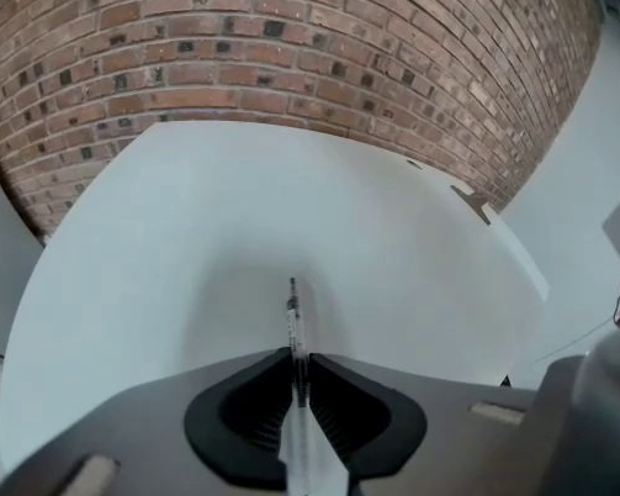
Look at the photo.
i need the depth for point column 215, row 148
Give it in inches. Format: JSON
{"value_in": 10.9}
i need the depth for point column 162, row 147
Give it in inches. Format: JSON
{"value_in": 9.7}
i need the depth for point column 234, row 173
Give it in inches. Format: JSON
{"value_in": 9.3}
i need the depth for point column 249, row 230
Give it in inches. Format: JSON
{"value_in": 6.9}
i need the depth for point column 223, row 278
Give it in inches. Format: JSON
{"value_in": 5.3}
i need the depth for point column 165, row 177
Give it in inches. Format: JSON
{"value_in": 7.7}
